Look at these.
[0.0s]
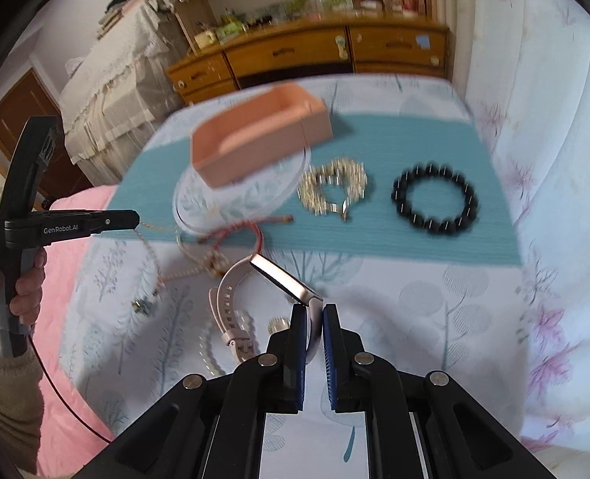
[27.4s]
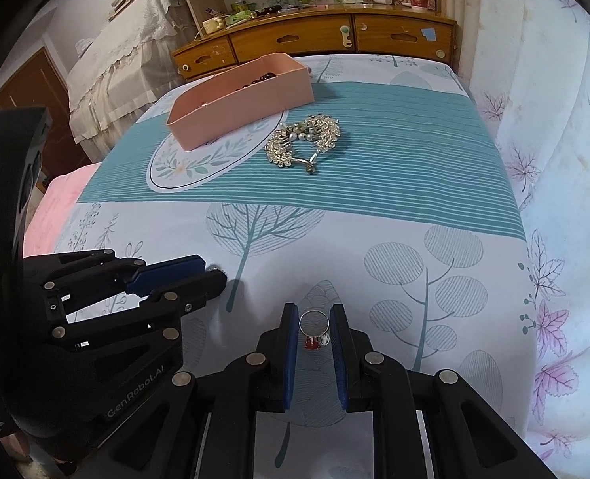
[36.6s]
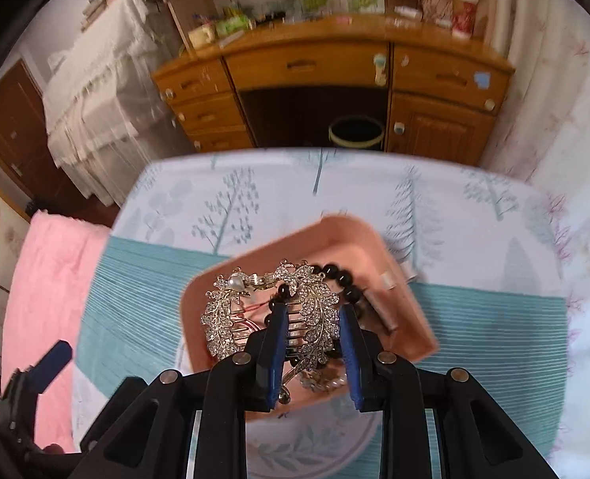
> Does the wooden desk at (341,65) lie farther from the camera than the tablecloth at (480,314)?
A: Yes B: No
A
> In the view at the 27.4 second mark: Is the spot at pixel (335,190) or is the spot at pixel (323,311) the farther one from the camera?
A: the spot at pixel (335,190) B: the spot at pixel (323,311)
A
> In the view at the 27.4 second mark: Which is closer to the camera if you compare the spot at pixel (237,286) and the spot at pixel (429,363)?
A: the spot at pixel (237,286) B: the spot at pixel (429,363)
B
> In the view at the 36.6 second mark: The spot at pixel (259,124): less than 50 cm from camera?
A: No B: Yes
A
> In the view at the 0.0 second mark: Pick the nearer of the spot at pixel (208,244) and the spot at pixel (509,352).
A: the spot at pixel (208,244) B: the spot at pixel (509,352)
B
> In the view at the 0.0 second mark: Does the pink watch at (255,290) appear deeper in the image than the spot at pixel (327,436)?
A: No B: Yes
B
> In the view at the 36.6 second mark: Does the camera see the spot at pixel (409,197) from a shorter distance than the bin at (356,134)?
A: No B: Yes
B
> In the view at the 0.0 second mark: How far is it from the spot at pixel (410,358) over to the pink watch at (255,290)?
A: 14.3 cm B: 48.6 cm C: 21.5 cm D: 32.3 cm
A
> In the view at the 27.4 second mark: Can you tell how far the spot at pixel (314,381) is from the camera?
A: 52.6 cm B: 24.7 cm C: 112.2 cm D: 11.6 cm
D
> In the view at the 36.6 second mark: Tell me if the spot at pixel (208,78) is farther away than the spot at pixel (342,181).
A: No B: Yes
B
